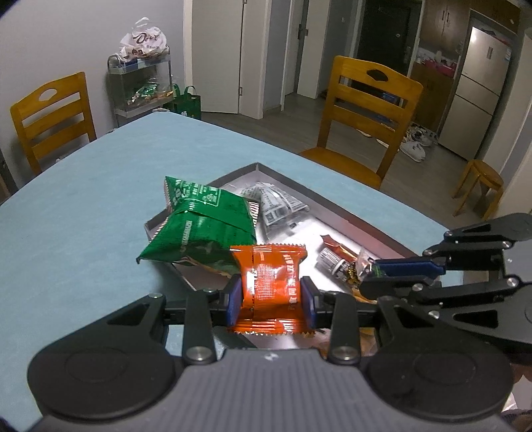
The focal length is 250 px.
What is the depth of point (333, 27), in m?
2.571
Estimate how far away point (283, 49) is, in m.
2.186
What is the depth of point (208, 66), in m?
2.219
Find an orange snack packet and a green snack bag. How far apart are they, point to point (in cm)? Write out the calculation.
Orange snack packet: pixel (272, 309), depth ≈ 13.7 cm
Green snack bag: pixel (209, 219), depth ≈ 21.4 cm
Offset across the image ≈ 7.6 cm
Depth offset = 21.4 - 13.7 = 7.7 cm
Straight-line distance = sqrt(offset across the image^2 + depth offset^2) = sqrt(7.6^2 + 7.7^2) = 10.8 cm
